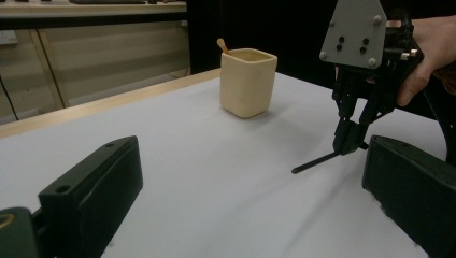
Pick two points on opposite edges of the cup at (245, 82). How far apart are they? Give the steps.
Actual size ≈ 9.5 cm
Edges: (221, 81), (273, 84)
Apparent size = sqrt((273 - 221)^2 + (84 - 81)^2) = 52 px
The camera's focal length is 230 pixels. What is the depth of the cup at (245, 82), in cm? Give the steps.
Distance = focal length * actual size / apparent size = 230 * 9.5 / 52 = 42.0 cm
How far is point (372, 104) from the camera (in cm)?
24.4
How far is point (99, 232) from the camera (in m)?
0.065
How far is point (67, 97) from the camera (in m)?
1.357
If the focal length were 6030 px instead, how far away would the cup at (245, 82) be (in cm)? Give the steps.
Distance = focal length * actual size / apparent size = 6030 * 9.5 / 52 = 1101.6 cm
